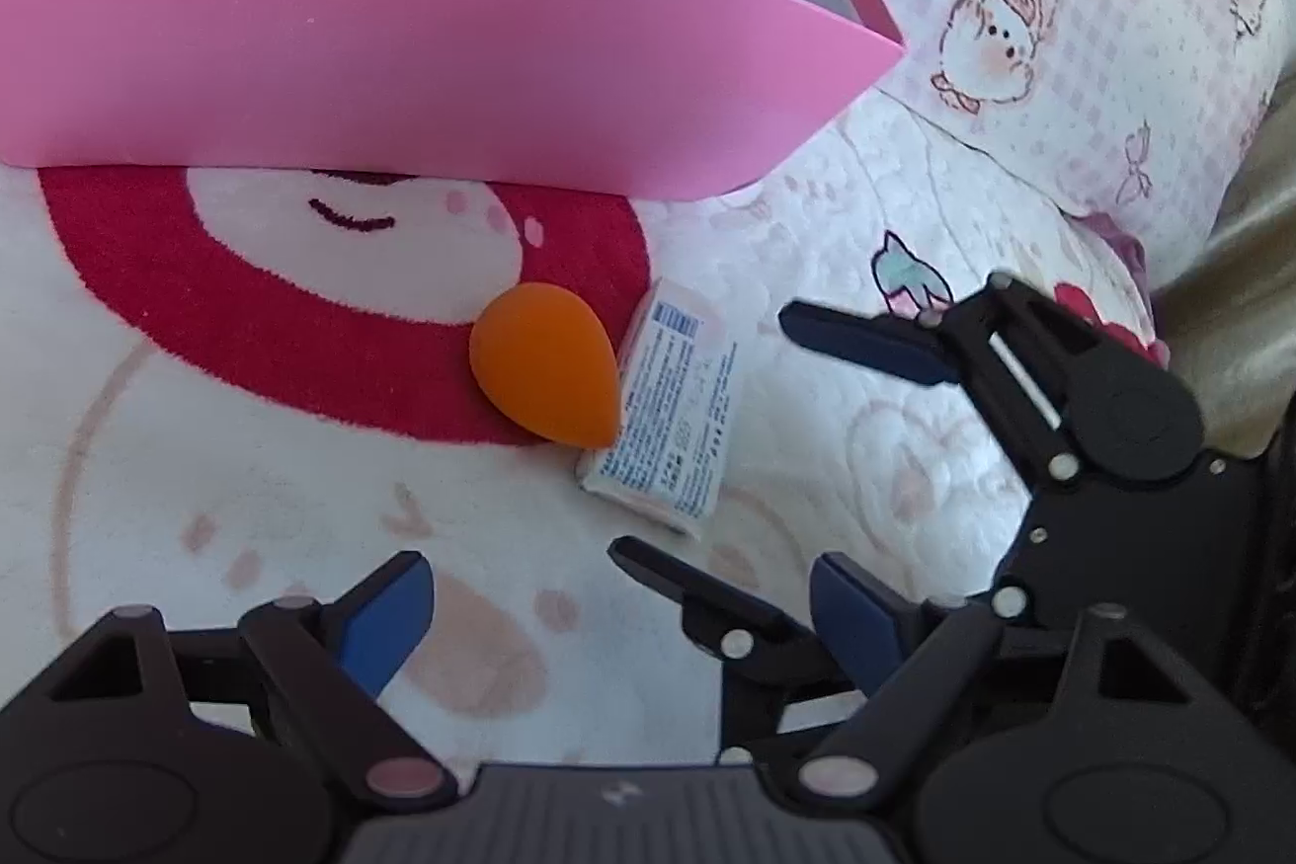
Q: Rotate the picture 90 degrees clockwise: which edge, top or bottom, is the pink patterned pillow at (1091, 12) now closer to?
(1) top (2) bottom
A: 2
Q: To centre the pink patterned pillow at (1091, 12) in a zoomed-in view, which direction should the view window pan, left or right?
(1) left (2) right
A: 2
